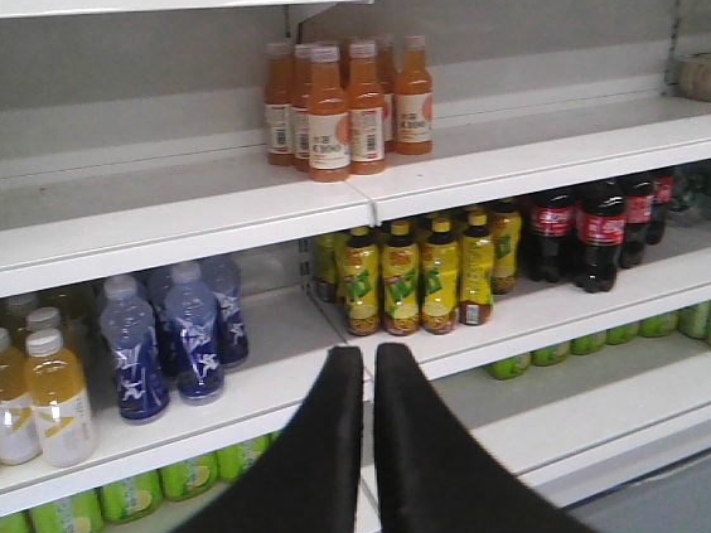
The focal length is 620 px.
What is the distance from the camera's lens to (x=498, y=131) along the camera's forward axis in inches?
46.52

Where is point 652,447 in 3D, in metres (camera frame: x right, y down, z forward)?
(0.606, 0.370, 1.299)

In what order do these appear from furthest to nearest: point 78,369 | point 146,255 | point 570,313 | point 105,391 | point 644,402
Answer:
point 644,402 > point 570,313 > point 105,391 > point 78,369 > point 146,255

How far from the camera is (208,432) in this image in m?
0.907

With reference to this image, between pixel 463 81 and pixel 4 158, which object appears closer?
pixel 4 158

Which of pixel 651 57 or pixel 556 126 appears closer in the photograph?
pixel 556 126

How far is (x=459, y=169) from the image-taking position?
0.978 metres

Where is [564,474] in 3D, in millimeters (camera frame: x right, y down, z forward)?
(383, 382, 1171)

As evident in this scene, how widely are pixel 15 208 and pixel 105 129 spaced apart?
0.625ft

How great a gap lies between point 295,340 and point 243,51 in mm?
502

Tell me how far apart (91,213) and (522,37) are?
870 mm

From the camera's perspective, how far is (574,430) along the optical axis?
1247mm

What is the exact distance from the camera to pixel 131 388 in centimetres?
89.3

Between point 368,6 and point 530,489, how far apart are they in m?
1.101

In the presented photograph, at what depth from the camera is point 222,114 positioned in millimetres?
1062

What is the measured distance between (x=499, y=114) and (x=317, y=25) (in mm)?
434

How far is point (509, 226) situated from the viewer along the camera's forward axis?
112.5 cm

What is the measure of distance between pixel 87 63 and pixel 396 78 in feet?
1.574

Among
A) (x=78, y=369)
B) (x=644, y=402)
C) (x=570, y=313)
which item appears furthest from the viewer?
(x=644, y=402)

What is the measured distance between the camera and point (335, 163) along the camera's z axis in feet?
3.065

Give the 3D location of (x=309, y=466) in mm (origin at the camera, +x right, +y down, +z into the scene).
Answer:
(-6, 24, 78)

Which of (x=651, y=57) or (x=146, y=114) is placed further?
(x=651, y=57)

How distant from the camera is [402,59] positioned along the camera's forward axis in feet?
3.396
